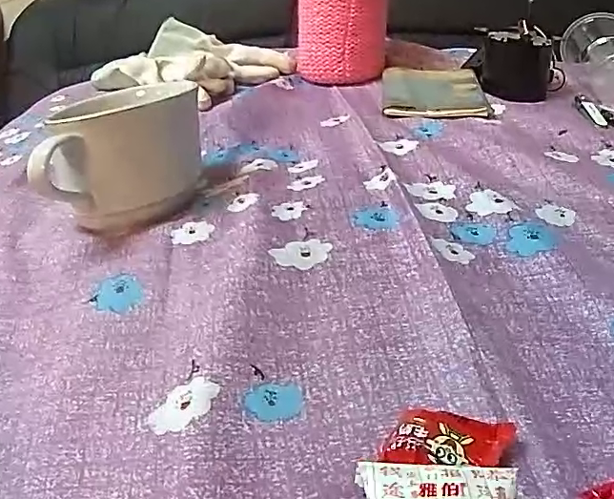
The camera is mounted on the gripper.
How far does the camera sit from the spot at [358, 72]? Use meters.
0.510 m.
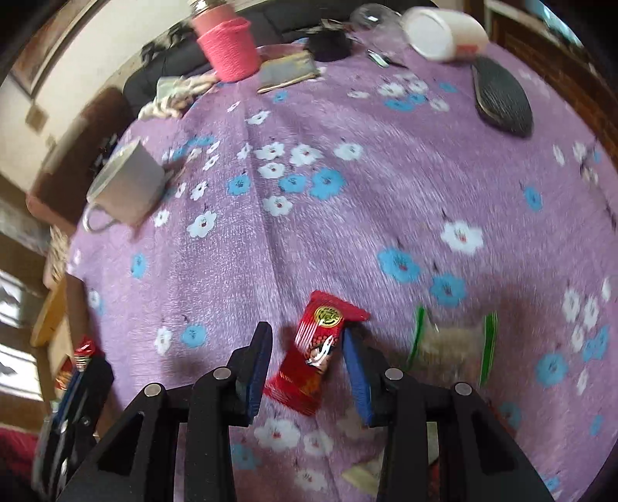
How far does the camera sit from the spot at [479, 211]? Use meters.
0.124 m.
